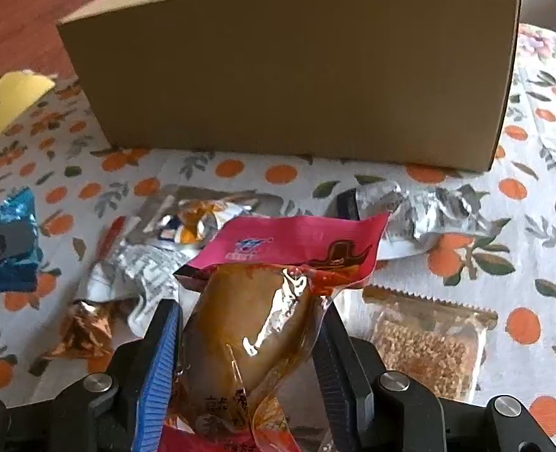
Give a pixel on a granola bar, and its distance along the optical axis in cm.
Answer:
[428, 347], 14.4 cm

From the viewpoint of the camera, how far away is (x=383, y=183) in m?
0.236

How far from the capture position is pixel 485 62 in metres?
0.177

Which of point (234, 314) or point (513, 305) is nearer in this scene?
point (234, 314)

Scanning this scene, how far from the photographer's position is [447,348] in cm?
14.2

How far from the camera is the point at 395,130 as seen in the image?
0.229 meters

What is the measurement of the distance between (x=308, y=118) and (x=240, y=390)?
184 mm

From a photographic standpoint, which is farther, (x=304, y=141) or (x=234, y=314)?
(x=304, y=141)

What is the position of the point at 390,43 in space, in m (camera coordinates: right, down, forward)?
(0.062, -0.096, 0.186)

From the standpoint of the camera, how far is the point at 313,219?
0.153 meters

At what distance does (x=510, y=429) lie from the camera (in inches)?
2.42

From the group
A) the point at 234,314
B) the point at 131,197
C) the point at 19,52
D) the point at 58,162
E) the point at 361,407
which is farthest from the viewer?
the point at 19,52

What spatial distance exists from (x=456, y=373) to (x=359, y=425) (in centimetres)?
8.5

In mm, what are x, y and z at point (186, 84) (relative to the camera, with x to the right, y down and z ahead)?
(-60, -94, 241)

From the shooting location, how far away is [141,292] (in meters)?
0.184

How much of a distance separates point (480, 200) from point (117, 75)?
26.0cm

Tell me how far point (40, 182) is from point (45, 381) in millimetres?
196

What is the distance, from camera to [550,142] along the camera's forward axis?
0.804 feet
